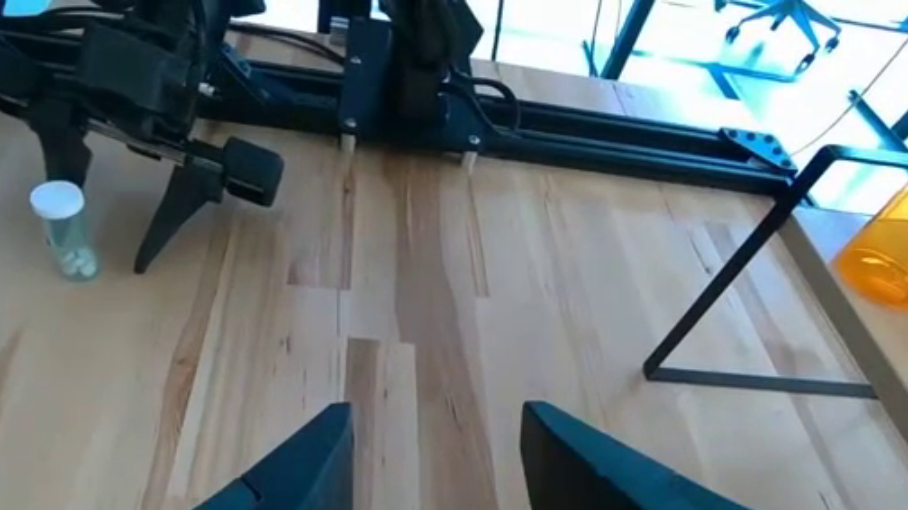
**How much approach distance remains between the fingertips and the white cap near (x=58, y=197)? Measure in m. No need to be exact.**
About 0.24 meters.

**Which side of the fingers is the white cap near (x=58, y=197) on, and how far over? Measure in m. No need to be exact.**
Left: 0.20 meters.

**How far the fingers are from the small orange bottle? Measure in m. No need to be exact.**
About 0.24 meters.

